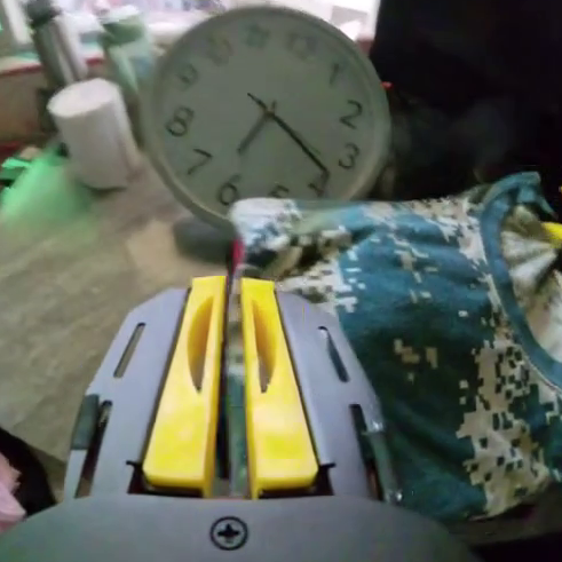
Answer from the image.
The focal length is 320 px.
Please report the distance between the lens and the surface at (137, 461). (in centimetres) approx. 5.7 centimetres
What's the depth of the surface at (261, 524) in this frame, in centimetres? approx. 4.6 centimetres
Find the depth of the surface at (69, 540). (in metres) approx. 0.036 metres
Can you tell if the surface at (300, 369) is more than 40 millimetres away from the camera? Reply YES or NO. YES
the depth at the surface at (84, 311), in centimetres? approx. 27.4 centimetres
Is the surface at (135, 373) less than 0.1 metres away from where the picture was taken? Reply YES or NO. YES
